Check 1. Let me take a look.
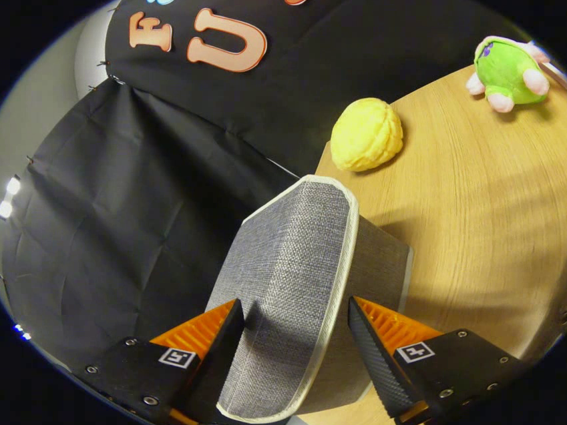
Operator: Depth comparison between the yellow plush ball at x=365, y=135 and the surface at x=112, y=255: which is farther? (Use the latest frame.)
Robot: the surface at x=112, y=255
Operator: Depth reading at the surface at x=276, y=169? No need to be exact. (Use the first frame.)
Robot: 99 cm
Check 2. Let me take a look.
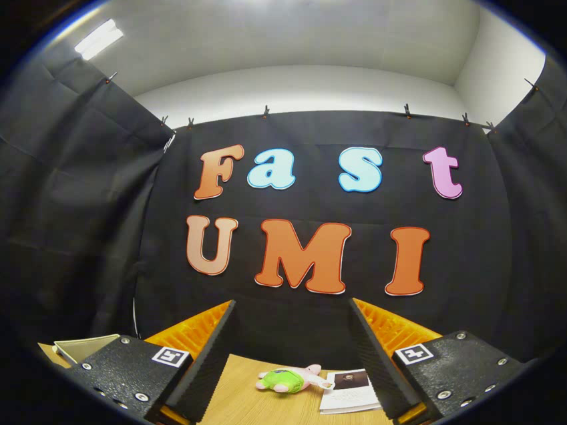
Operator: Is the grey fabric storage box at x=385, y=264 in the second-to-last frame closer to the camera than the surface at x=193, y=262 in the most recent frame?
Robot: yep
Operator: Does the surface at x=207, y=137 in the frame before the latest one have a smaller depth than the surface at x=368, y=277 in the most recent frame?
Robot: nope
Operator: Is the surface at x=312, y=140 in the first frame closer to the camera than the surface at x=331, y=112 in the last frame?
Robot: yep
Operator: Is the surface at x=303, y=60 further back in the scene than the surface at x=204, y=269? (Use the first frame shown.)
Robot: nope
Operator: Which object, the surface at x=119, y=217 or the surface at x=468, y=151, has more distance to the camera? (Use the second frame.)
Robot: the surface at x=119, y=217
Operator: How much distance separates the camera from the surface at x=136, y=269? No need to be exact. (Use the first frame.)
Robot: 73 cm
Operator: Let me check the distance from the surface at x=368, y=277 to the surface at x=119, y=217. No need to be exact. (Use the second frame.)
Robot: 125 cm
